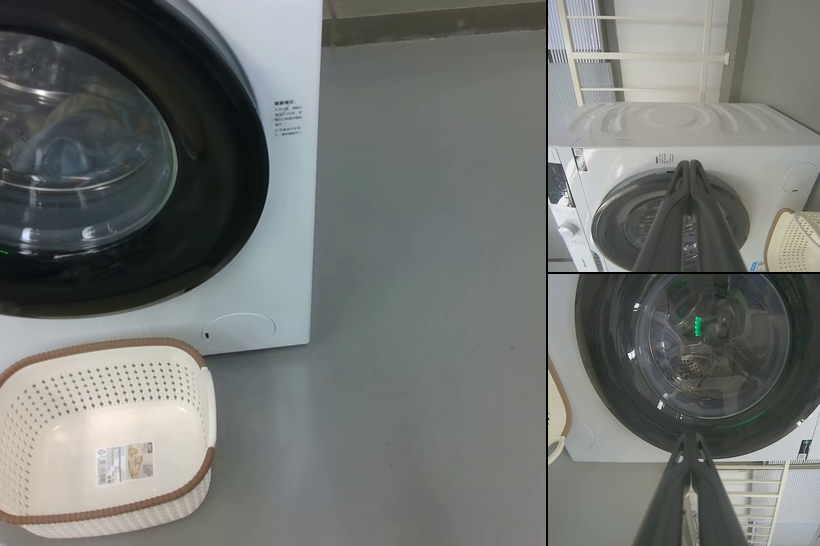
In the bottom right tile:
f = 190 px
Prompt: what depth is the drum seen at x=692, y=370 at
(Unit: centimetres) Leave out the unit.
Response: 39.2

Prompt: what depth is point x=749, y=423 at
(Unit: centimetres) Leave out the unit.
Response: 37.4

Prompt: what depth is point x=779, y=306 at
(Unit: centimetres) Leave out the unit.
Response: 28.9

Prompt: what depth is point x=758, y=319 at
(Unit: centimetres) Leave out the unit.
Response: 32.1

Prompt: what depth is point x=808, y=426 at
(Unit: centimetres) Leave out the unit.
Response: 38.0

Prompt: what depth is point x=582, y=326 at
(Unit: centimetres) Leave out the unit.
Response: 31.1

